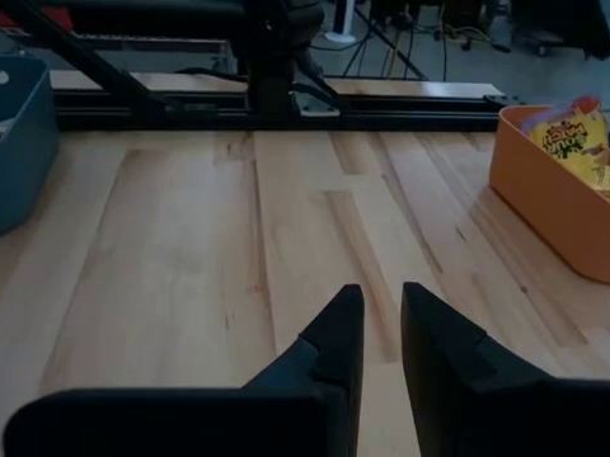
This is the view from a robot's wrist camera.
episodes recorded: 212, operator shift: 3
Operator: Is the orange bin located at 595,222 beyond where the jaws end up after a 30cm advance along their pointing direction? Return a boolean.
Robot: false
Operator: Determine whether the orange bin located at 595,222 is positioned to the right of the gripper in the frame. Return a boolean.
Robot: true
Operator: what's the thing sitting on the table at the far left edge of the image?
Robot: a bin, partly cut off
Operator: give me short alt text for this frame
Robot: A robot gripper over a wooden table with a bin on either side, one holding a shiny snack-like packet.
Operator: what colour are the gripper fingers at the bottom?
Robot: black
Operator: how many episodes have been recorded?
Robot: 212 episodes
